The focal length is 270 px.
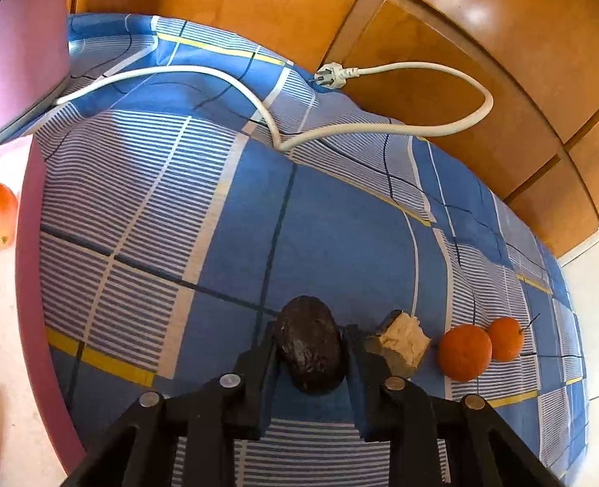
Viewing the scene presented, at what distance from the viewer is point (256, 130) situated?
19.0 centimetres

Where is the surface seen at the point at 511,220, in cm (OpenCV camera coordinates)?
(33.6, -4.4, 32.8)

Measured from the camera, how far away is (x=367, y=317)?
143mm

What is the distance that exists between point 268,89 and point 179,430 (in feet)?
0.899

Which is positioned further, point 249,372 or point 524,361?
point 524,361

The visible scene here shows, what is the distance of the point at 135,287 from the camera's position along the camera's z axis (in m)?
0.103

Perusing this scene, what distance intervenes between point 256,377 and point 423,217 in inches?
7.80

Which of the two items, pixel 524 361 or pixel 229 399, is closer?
pixel 229 399

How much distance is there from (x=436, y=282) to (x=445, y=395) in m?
0.081

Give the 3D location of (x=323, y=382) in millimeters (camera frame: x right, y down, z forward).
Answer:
(9, 53, 91)

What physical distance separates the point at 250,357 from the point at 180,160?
118 millimetres

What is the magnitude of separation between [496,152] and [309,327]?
15.66 inches

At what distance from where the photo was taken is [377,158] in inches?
9.44

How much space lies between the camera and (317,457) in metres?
0.094

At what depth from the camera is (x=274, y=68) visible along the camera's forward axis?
0.786 feet

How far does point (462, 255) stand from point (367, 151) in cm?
13.3

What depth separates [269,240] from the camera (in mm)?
144

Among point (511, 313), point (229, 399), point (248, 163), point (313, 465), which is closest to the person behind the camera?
point (229, 399)

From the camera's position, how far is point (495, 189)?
14.22 inches

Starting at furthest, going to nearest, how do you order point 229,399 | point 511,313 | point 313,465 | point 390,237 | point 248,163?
point 511,313 → point 390,237 → point 248,163 → point 313,465 → point 229,399

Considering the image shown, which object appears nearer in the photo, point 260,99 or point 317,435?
point 317,435

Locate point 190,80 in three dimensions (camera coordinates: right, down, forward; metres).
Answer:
(-0.099, -0.147, 0.194)

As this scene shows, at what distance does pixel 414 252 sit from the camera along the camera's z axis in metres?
0.176
